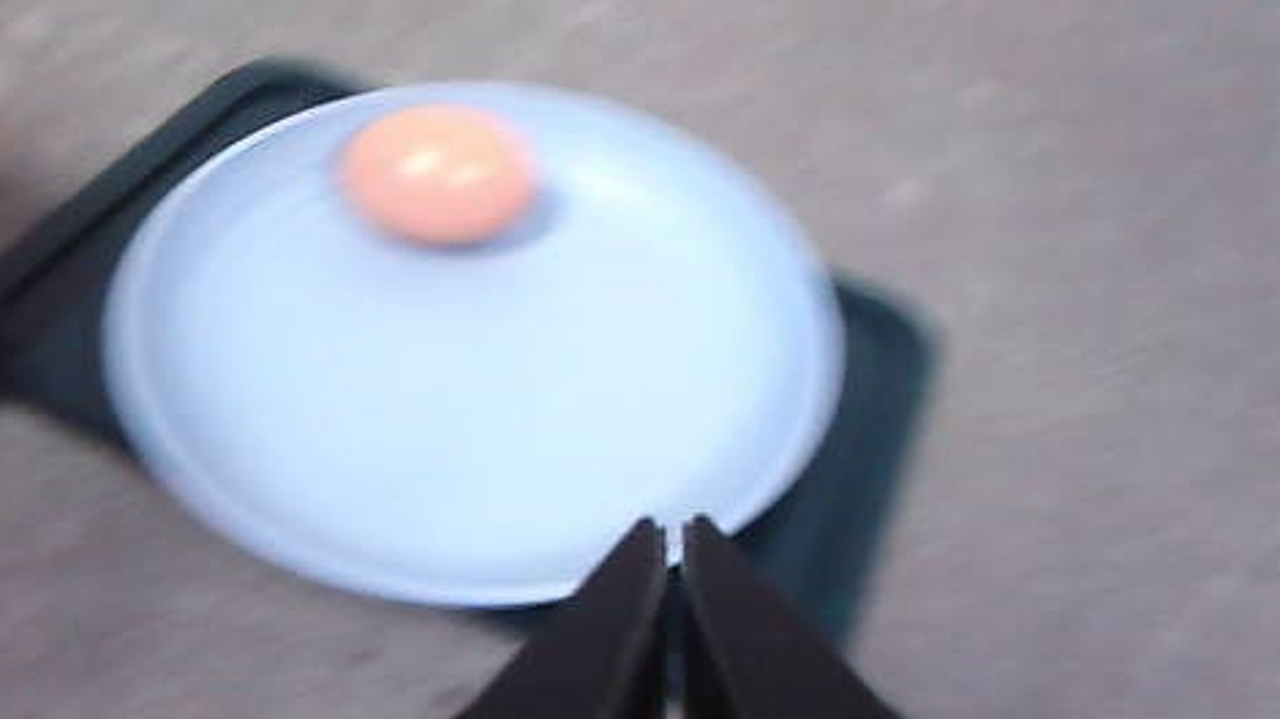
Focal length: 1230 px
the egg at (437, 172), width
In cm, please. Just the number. 4.2
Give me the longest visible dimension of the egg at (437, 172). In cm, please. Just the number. 5.9
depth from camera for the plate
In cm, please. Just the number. 34.3
